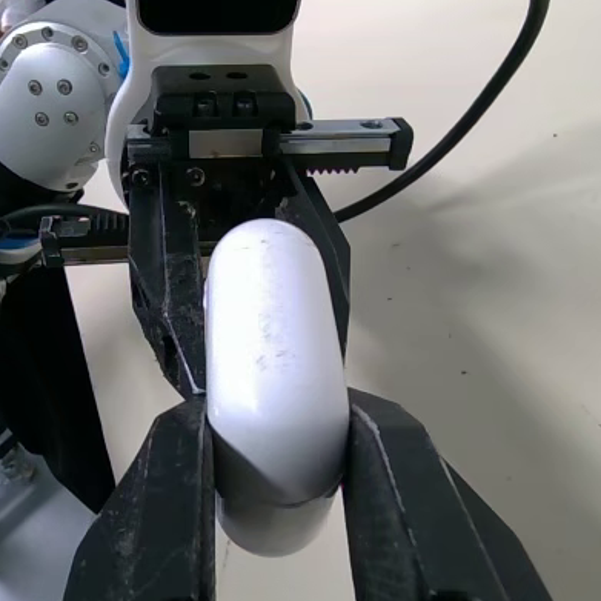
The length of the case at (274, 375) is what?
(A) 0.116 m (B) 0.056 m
B
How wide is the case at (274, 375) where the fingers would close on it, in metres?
0.020 m
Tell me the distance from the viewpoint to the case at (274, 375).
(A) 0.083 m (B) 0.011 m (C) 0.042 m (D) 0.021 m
A
